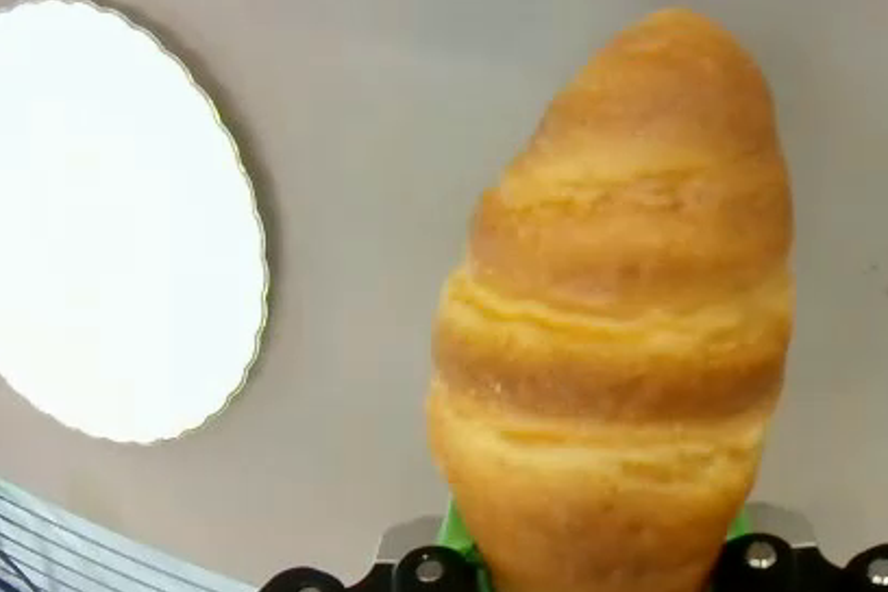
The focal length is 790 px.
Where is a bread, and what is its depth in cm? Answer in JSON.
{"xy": [619, 310], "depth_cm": 9.5}
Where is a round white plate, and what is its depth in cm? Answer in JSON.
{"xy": [85, 194], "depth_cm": 31.7}
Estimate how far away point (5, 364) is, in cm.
35.4
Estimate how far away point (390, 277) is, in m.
0.32
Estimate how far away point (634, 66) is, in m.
0.10
